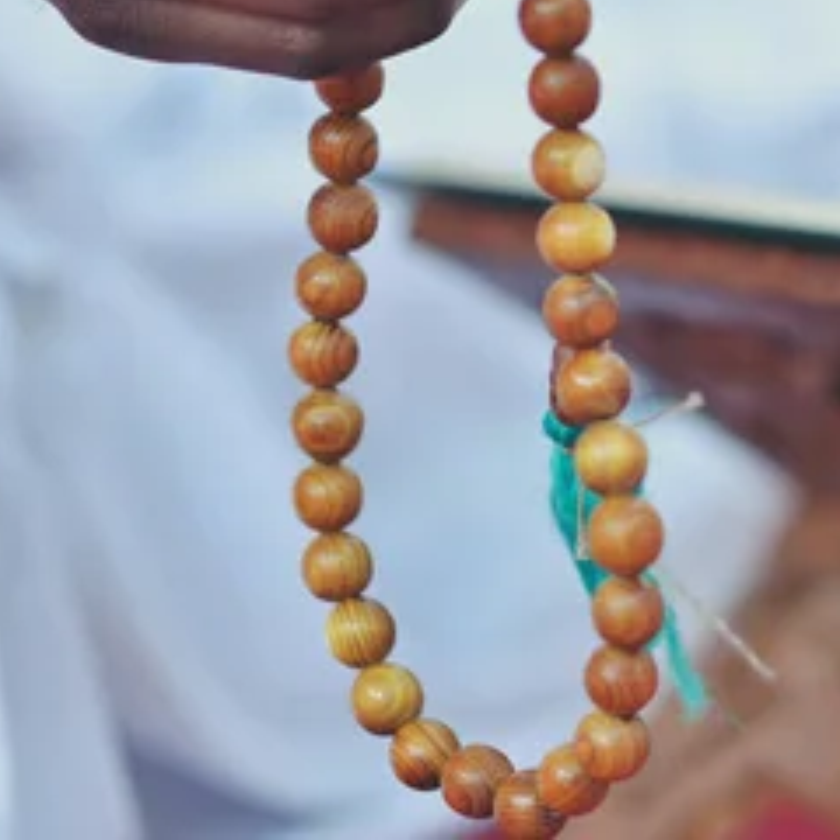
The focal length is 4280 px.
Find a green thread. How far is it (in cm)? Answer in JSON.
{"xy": [593, 575], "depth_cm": 80.7}
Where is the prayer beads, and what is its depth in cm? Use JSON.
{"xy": [572, 372], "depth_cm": 79.1}
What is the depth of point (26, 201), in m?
1.080
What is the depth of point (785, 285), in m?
0.911
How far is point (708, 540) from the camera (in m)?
1.178
